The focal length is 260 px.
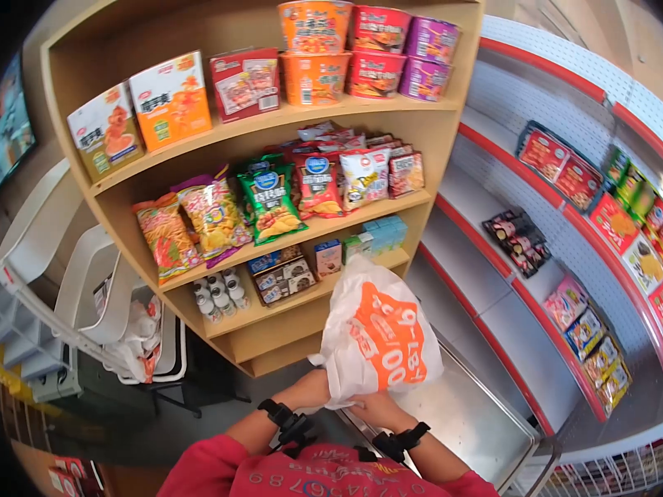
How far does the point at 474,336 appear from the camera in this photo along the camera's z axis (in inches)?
48.91

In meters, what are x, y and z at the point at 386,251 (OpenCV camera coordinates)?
(0.220, 0.013, 1.005)

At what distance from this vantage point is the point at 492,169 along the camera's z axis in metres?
0.95

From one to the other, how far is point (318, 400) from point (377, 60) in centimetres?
63.7

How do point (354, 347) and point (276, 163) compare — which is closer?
point (354, 347)

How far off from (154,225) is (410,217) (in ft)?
2.67

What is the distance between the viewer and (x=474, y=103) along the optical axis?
86.4cm

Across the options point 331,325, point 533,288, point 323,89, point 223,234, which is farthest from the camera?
point 533,288

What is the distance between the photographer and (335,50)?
1.129ft

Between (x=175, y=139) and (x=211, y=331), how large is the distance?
66.0 cm

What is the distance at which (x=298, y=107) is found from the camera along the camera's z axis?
1.372 ft

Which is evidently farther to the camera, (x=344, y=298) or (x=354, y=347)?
(x=344, y=298)

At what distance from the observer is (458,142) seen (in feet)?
3.44

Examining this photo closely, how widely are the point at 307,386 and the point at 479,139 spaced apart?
0.81m

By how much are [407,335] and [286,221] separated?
0.37 meters

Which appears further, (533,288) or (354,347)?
(533,288)

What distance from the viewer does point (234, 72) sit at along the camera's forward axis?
321 millimetres

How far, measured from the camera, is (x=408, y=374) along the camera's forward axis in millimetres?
414

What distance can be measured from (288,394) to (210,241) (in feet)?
1.23

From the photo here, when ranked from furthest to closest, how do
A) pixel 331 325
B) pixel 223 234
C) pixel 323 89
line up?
pixel 223 234 → pixel 331 325 → pixel 323 89

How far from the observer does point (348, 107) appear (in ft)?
1.41

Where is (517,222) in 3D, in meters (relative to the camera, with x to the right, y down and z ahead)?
(0.704, -0.106, 0.777)

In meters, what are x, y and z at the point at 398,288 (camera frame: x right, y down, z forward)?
(0.137, 0.084, 0.509)
